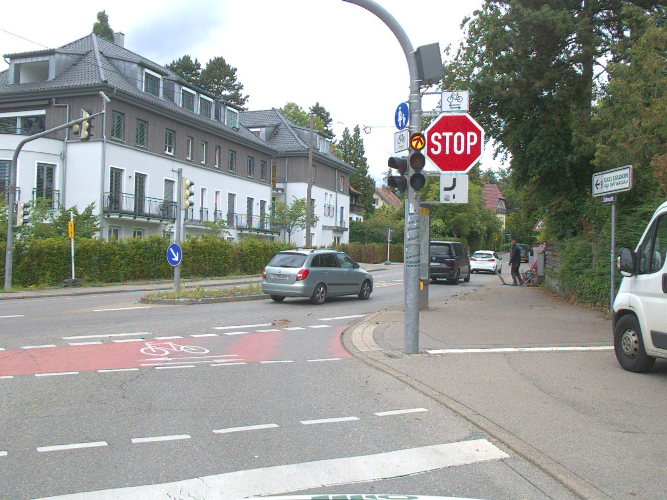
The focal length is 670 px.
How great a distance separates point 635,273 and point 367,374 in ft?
12.1

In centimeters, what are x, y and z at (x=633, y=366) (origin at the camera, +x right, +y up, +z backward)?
(394, -146, -888)

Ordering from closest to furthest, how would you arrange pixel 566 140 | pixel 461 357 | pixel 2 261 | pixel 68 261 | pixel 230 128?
pixel 461 357 → pixel 566 140 → pixel 2 261 → pixel 68 261 → pixel 230 128

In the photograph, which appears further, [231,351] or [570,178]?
[570,178]

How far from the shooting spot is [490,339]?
11.5 meters

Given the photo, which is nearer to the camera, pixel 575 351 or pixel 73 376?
pixel 73 376

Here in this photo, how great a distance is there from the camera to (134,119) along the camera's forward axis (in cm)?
3864

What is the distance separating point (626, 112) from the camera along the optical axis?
54.4ft

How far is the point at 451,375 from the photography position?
8.26 meters

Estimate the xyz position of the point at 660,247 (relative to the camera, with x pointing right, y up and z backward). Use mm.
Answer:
(4006, 33, -8264)

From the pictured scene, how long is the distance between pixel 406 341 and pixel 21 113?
3436cm

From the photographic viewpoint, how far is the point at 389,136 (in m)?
10.3

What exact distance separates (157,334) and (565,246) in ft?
43.3

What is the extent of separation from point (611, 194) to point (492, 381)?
28.9 ft

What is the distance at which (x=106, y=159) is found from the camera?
36340 mm

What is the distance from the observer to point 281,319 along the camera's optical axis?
14474 millimetres

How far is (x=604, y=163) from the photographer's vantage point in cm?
1583

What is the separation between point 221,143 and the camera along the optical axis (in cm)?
4779

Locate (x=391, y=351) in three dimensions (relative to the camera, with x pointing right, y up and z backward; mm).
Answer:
(895, -1492, -10350)

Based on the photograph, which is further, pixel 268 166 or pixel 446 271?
pixel 268 166

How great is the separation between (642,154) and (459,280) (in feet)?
53.4

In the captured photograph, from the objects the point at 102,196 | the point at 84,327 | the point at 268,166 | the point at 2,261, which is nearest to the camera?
the point at 84,327

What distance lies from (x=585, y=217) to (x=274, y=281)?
9.24 metres
